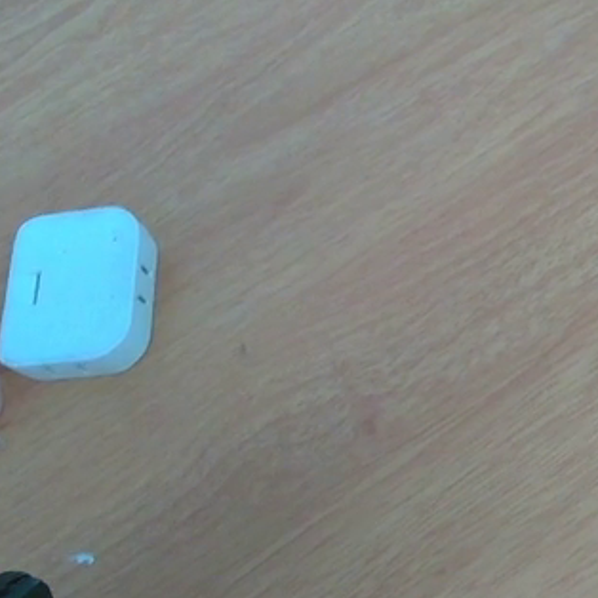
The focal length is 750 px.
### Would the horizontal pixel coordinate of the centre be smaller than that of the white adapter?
no

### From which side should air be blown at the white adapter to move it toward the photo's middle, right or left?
left

